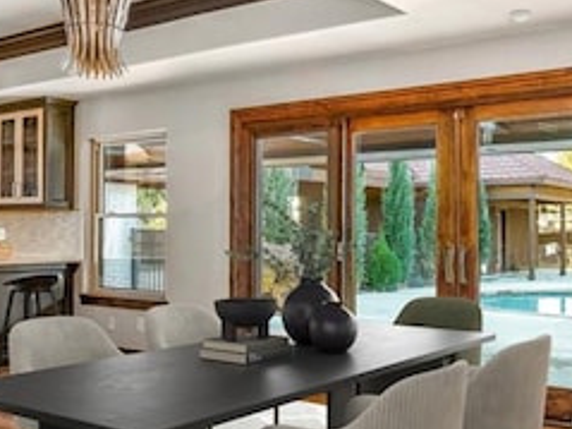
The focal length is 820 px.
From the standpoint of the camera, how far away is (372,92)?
18.9ft

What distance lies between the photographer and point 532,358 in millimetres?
3011

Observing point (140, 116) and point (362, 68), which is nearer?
point (362, 68)

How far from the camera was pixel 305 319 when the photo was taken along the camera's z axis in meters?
3.41

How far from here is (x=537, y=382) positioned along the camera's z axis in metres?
3.05

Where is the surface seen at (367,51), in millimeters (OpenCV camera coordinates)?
(548, -1098, 5604)

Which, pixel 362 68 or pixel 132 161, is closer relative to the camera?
pixel 362 68

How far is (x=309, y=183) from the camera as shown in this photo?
6.16m

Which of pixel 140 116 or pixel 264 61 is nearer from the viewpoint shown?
pixel 264 61

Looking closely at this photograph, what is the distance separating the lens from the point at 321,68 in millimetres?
5980

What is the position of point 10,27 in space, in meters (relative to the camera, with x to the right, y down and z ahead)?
(-2.16, -1.46, 6.44)

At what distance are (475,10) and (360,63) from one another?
1354 millimetres

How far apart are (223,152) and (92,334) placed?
319cm

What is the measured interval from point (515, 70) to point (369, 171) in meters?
1.26

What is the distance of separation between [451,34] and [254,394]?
324 cm

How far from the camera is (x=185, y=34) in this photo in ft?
18.4

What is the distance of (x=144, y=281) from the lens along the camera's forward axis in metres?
7.24

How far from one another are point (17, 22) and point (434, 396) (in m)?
5.08

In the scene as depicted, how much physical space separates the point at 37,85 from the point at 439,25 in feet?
11.5

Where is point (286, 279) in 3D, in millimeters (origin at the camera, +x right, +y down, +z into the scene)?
(-1, 288, 3632)

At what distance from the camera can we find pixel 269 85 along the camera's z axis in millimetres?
6260
